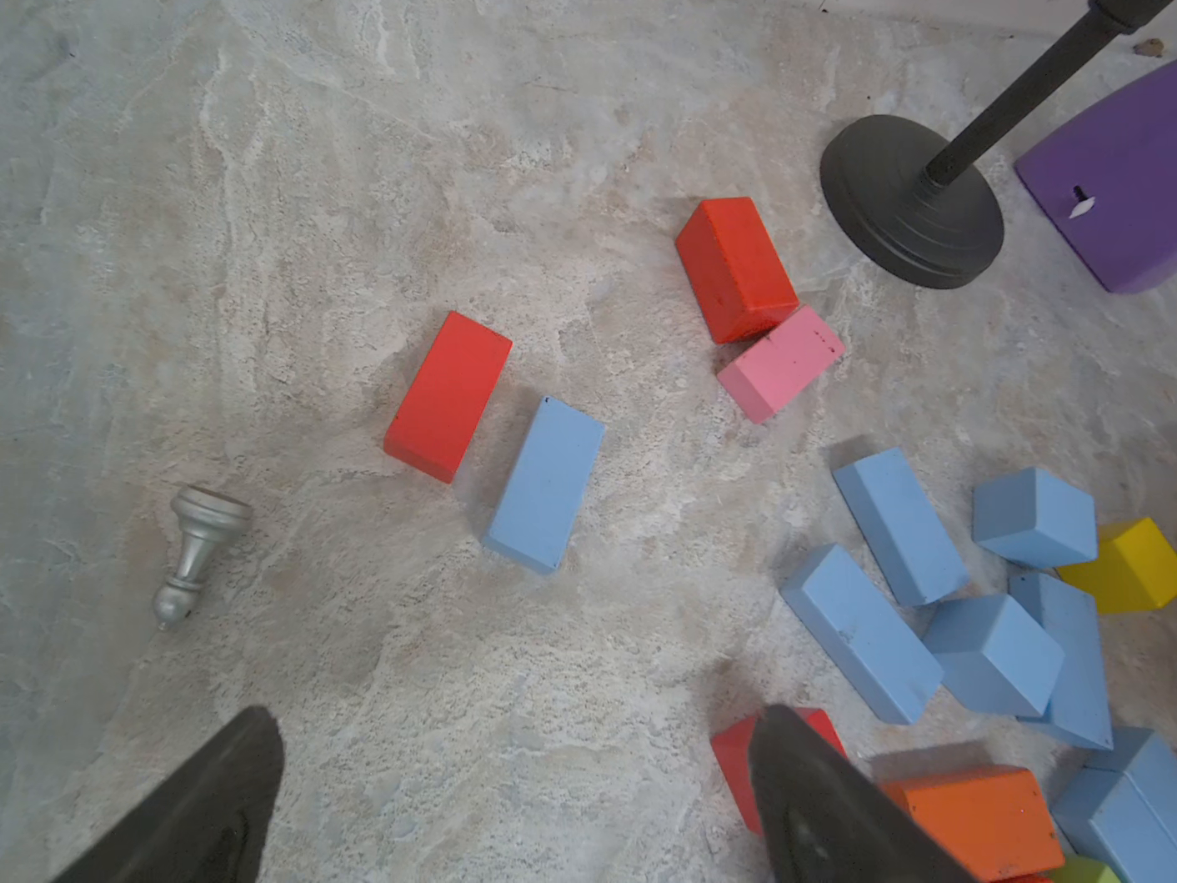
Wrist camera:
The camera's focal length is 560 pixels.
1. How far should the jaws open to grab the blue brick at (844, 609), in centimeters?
3.1 cm.
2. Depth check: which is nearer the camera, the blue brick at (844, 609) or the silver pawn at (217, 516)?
The silver pawn.
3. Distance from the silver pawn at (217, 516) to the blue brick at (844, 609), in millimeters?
224 mm.
